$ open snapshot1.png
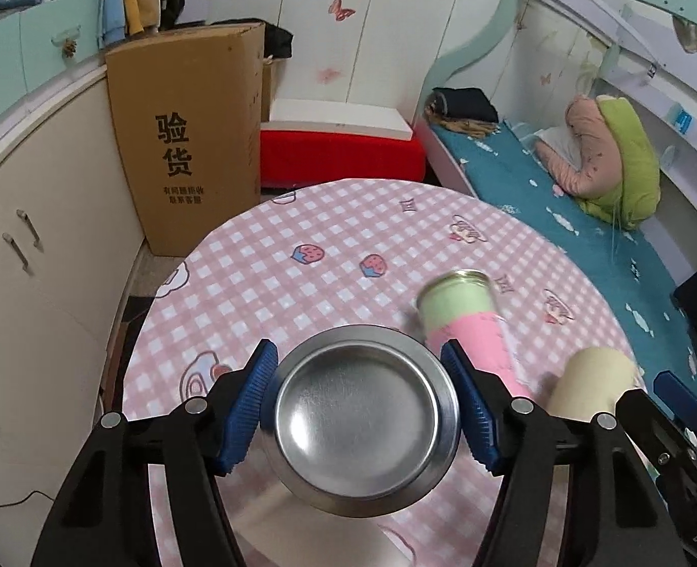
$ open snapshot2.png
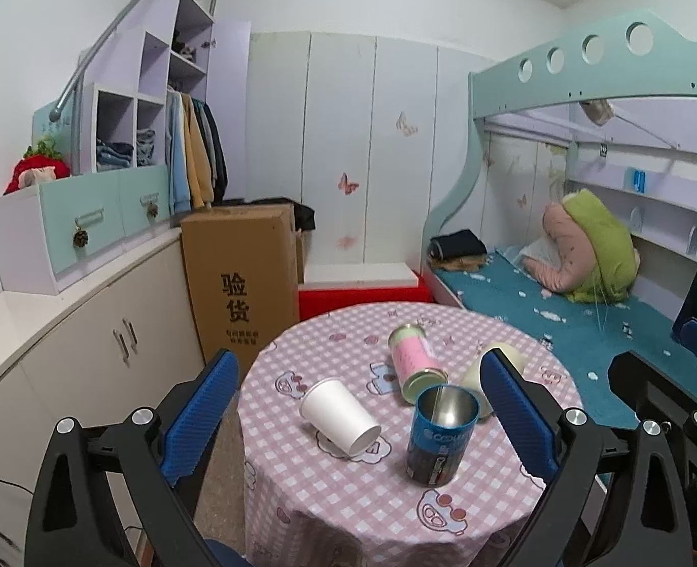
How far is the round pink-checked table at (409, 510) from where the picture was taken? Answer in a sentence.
I'd estimate 26.2cm.
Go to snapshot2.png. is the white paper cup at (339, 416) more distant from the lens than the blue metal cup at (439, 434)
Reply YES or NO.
YES
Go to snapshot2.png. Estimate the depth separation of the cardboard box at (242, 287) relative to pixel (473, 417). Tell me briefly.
93.4cm.
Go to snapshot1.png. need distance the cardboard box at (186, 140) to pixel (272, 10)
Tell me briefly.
About 80.7cm apart.
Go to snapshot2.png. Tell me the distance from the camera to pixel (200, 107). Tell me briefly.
About 125.6cm.
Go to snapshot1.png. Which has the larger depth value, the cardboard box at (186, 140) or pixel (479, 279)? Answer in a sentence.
The cardboard box at (186, 140) is farther.
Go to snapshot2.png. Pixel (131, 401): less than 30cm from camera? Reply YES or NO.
NO
